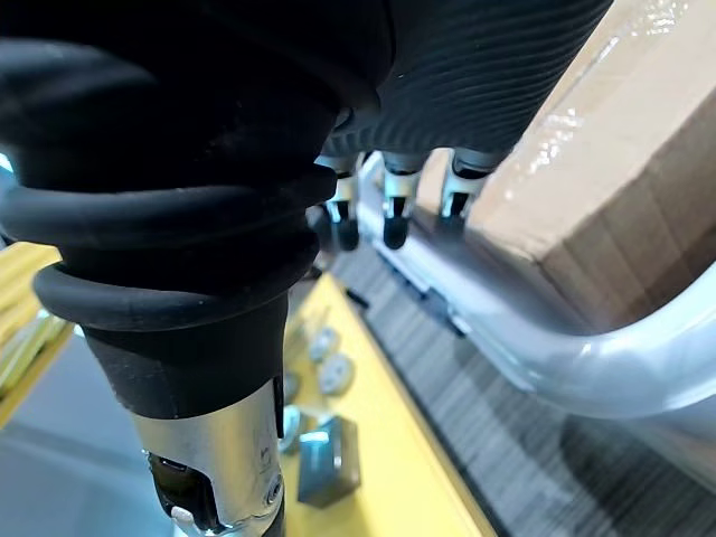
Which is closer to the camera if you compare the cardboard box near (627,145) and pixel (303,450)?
cardboard box near (627,145)
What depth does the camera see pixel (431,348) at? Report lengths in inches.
32.5
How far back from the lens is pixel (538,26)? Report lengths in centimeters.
6.2
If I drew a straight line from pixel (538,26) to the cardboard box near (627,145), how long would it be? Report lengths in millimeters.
128
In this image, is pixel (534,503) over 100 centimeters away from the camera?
no
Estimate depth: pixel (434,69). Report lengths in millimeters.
69
